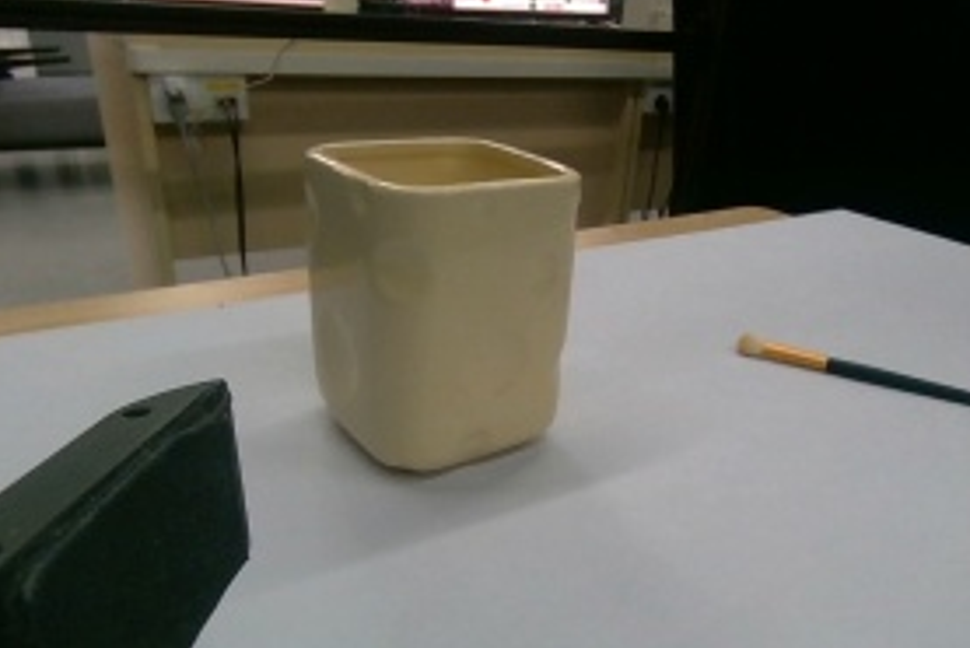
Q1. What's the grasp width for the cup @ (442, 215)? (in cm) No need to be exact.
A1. A gripper closing on the cup @ (442, 215) needs an opening of about 10 cm.

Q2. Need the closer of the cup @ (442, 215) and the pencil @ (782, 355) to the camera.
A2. In the comparison between the cup @ (442, 215) and the pencil @ (782, 355), the closer to the camera is the cup.

